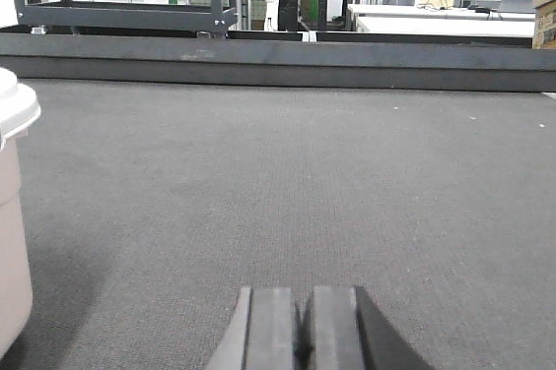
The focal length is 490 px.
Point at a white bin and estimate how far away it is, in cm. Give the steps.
Position in the image: (9, 102)
Edges: (11, 73), (11, 343)
Span in pixels = 343 − 73 = 270 px
Real span ≈ 15.4 cm
Distance from the camera = focal length × real span ÷ span in pixels = 490 × 15.4 ÷ 270 = 27.9 cm
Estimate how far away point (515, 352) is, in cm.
29.7
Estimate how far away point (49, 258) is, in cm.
39.0
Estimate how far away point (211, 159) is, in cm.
58.2
